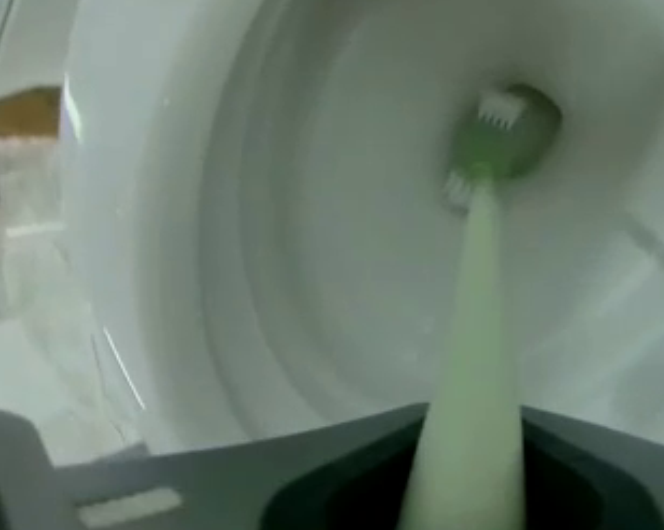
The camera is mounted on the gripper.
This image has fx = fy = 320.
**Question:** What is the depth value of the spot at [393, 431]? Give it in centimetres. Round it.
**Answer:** 8 centimetres

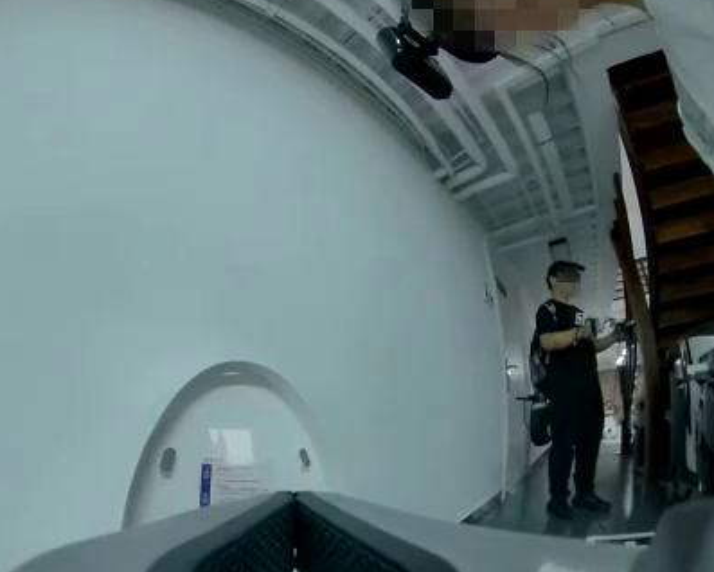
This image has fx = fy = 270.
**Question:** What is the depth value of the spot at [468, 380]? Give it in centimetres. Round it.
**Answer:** 135 centimetres

